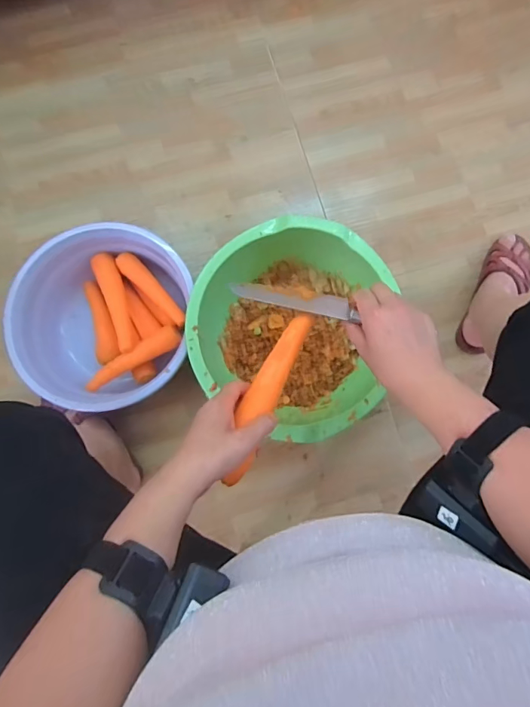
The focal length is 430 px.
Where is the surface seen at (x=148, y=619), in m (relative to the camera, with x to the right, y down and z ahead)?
(-0.080, 0.184, 0.318)

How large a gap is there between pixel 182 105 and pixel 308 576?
89.1 centimetres

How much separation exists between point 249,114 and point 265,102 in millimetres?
44

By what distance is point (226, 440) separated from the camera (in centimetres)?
38.4

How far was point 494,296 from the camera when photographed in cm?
71.1

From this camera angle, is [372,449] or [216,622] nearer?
[216,622]

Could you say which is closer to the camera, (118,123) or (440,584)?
(440,584)

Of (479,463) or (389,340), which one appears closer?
(479,463)

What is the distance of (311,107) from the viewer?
2.817ft

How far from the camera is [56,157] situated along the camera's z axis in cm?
84.4

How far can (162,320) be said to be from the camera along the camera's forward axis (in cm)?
75.0

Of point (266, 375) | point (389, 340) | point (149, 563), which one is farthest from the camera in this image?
point (266, 375)

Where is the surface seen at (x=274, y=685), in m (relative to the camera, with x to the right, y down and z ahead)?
(0.004, 0.145, 0.202)

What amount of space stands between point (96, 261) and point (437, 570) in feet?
2.227

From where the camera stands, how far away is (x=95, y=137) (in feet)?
2.787

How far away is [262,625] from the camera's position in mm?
245

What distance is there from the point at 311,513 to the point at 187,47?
0.959 meters

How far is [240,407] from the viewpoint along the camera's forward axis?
44.2 centimetres

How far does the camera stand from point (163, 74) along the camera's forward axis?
2.854 feet

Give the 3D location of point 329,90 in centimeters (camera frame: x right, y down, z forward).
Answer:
(13.5, -55.0, 86.5)

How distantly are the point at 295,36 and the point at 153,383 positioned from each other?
78.6 centimetres

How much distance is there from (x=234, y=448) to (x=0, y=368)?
0.644m

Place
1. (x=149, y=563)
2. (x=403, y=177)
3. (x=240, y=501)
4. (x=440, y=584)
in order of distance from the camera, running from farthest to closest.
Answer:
(x=403, y=177), (x=240, y=501), (x=149, y=563), (x=440, y=584)
